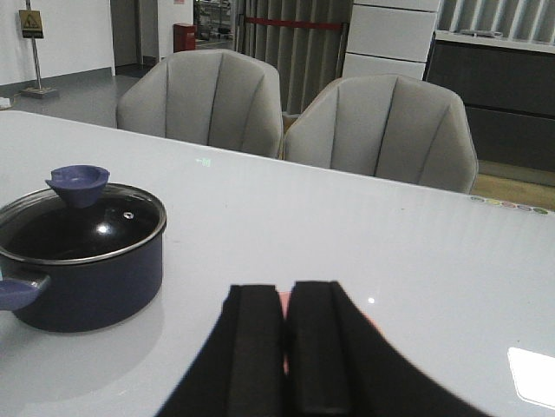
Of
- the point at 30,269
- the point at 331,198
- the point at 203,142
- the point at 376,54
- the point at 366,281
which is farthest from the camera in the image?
the point at 376,54

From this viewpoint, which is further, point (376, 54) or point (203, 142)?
point (376, 54)

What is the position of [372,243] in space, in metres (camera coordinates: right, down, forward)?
(0.139, 0.066, 0.642)

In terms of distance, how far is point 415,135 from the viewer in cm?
107.8

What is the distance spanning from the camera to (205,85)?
1212 mm

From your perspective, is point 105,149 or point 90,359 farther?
point 105,149

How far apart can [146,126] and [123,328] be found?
0.840 meters

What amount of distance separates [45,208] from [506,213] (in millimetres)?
735

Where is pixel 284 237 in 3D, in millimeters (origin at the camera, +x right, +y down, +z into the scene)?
(6, 57, 637)

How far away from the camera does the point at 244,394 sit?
7.4 cm

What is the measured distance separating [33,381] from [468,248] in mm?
582

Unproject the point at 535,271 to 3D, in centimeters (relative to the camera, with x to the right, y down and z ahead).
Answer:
(36.5, 10.3, 61.5)

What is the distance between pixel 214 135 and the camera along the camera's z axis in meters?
1.230

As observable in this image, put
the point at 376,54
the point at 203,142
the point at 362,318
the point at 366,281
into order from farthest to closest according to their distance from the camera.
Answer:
the point at 376,54
the point at 203,142
the point at 366,281
the point at 362,318

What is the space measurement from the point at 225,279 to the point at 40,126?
727 millimetres

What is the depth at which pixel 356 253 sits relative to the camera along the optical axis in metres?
0.616

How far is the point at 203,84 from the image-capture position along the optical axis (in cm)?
121.1

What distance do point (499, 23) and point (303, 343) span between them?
9.506ft

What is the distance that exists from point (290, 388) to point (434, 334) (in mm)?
446

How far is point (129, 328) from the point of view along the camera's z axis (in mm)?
447

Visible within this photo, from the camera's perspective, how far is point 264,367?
0.265 ft

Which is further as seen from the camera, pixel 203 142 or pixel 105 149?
pixel 203 142

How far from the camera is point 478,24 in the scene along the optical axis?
249.3 cm
